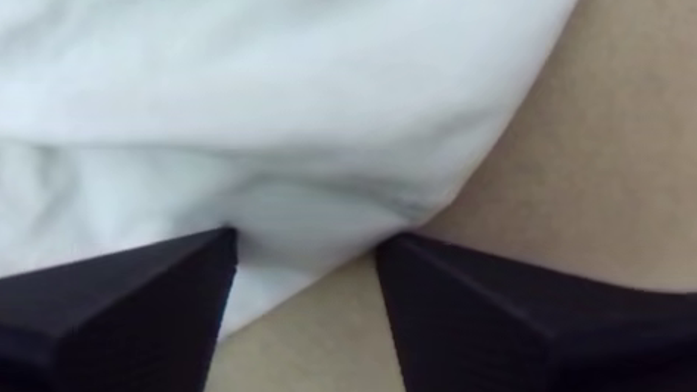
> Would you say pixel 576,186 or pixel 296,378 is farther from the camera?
Between pixel 576,186 and pixel 296,378, the more distant from the lens is pixel 296,378.
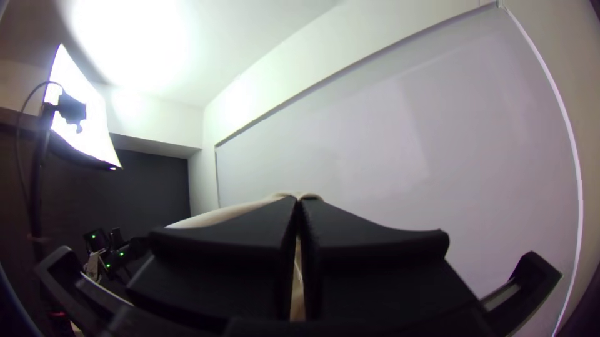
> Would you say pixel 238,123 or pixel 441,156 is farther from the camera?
Between pixel 238,123 and pixel 441,156, the more distant from the lens is pixel 238,123.
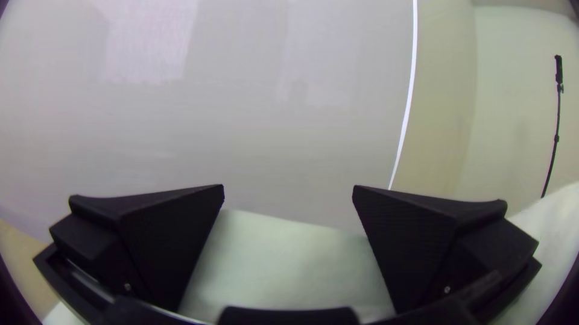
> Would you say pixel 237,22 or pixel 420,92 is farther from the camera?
Between pixel 237,22 and pixel 420,92, the more distant from the lens is pixel 420,92.
